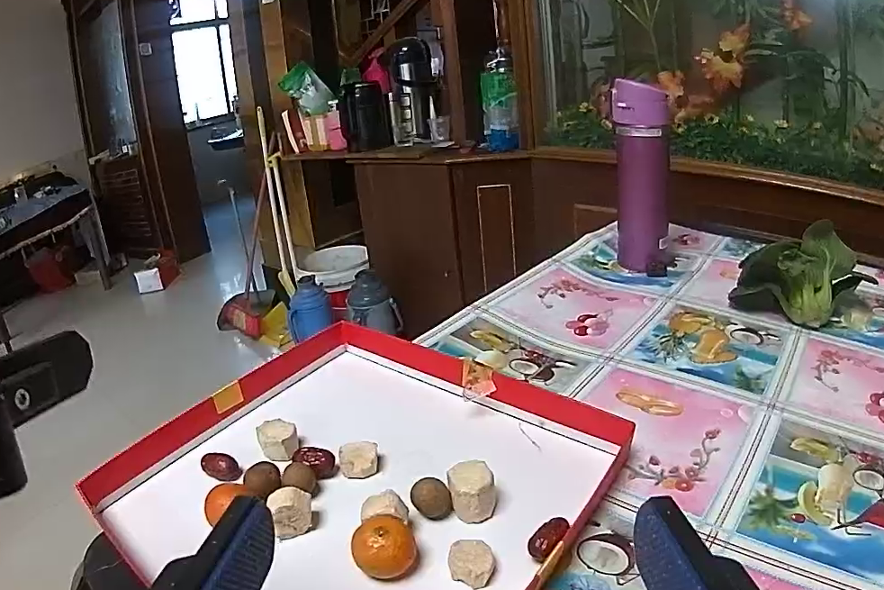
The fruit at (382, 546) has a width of 3.3 cm.
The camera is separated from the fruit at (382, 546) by 25.9 cm.
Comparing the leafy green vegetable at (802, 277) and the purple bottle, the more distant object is the purple bottle.
